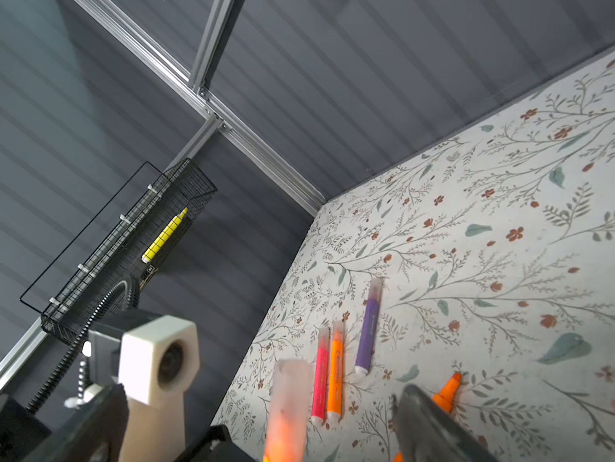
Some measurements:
Measured point to point, point column 89, row 286 and the uncapped orange pen near column 447, row 393 are 24.8 inches apart.
Taking depth into account, point column 400, row 156 and point column 107, row 419 are 27.6 inches apart.
By my estimate, the uncapped orange pen near column 447, row 393 is 11.3 inches from the camera.
The depth of point column 400, row 156 minus the depth of point column 107, row 419 comes out to 24.6 inches.
